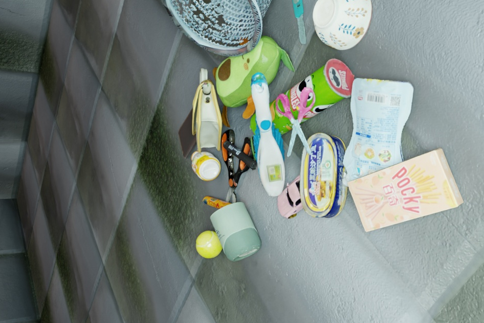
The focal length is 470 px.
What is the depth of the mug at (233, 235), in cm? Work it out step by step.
Opposite edges: (225, 205), (246, 257)
Real size parallel to the image plane ≈ 12.3 cm
Size in the image = √((246 − 225)² + (257 − 205)²) = 56 px
Depth = focal length × real size ÷ size in the image = 470 × 12.3 ÷ 56 = 103.2 cm
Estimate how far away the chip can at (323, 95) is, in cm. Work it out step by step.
Opposite edges: (249, 125), (353, 75)
Real size parallel to the image plane ≈ 21.8 cm
Size in the image = √((353 − 249)² + (125 − 75)²) = 115 px
Depth = focal length × real size ÷ size in the image = 470 × 21.8 ÷ 115 = 89.1 cm
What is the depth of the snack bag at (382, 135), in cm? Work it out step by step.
Opposite edges: (367, 78), (355, 179)
Real size parallel to the image plane ≈ 16.4 cm
Size in the image = √((367 − 355)² + (179 − 78)²) = 102 px
Depth = focal length × real size ÷ size in the image = 470 × 16.4 ÷ 102 = 75.6 cm
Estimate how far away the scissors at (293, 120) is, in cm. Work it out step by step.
Opposite edges: (305, 87), (310, 154)
Real size parallel to the image plane ≈ 11.9 cm
Size in the image = √((310 − 305)² + (154 − 87)²) = 67 px
Depth = focal length × real size ÷ size in the image = 470 × 11.9 ÷ 67 = 83.5 cm
